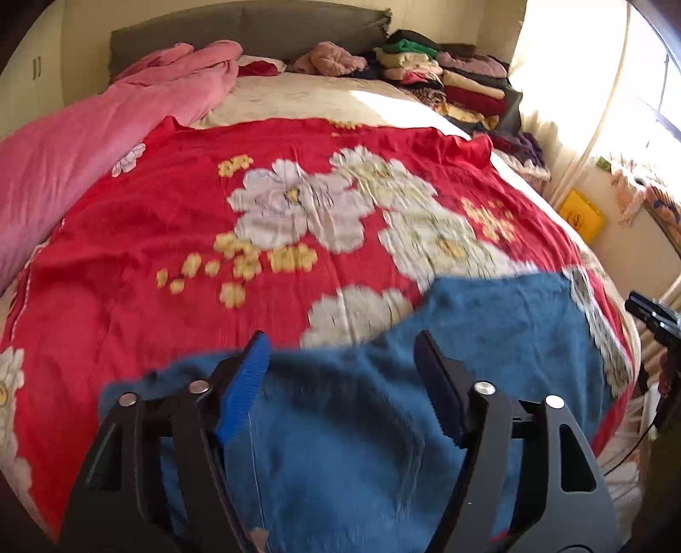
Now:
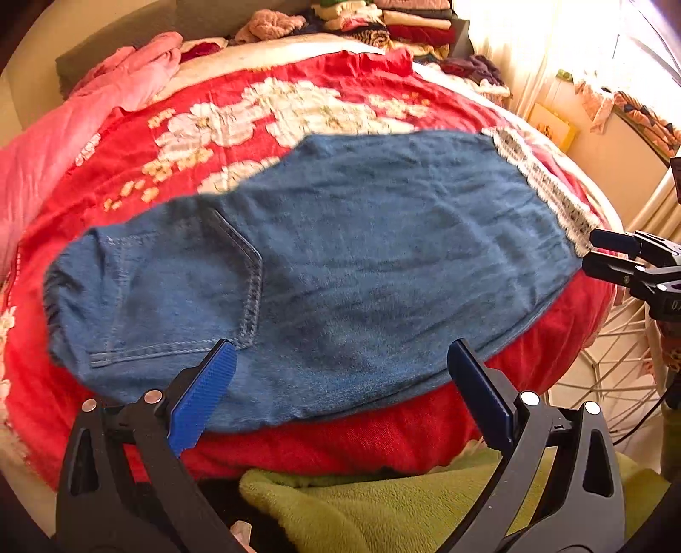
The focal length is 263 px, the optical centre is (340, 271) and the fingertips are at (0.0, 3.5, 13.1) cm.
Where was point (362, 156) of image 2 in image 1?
[489, 316]
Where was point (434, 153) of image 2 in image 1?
[537, 312]
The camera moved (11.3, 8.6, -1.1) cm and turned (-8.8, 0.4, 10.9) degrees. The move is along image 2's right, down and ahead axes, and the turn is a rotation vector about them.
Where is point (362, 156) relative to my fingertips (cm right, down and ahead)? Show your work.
In image 1: (489, 316)
Lens distortion: too large to triangulate
Depth by eye ≈ 21.1 cm
Right of the camera ≈ 1.9 cm
Down from the camera ≈ -10.0 cm
From the fingertips = (right, down, depth) - fingertips = (1.9, -10.0, 21.1) - (0.0, 3.5, 13.1) = (1.9, -13.5, 8.0) cm
Is that point where the fingertips would close? no
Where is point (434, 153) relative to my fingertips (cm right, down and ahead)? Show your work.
In image 1: (537, 312)
Lens distortion: too large to triangulate
Depth by eye ≈ 22.6 cm
Right of the camera ≈ 9.2 cm
Down from the camera ≈ -11.5 cm
From the fingertips = (right, down, depth) - fingertips = (9.2, -11.5, 22.6) - (0.0, 3.5, 13.1) = (9.2, -15.0, 9.5) cm
Is that point where the fingertips would close? no
